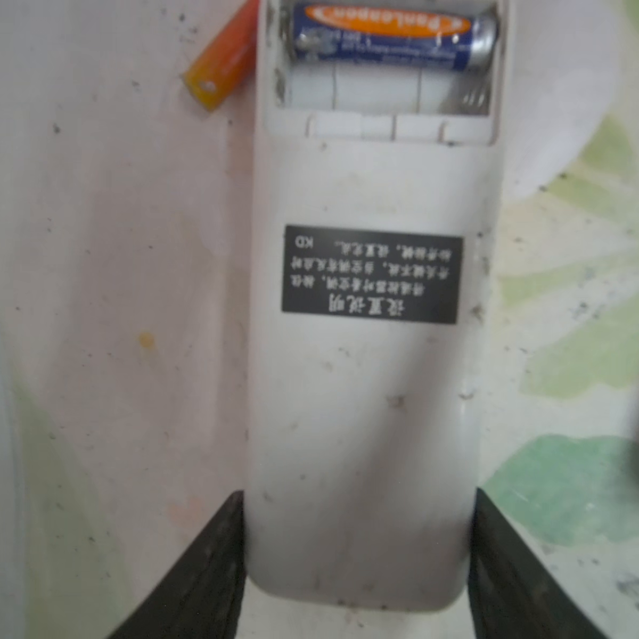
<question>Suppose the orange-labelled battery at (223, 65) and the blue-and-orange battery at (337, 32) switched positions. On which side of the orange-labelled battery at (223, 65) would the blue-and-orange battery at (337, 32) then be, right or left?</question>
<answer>Left</answer>
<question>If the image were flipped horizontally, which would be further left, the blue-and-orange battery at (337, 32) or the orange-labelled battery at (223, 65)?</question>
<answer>The blue-and-orange battery</answer>
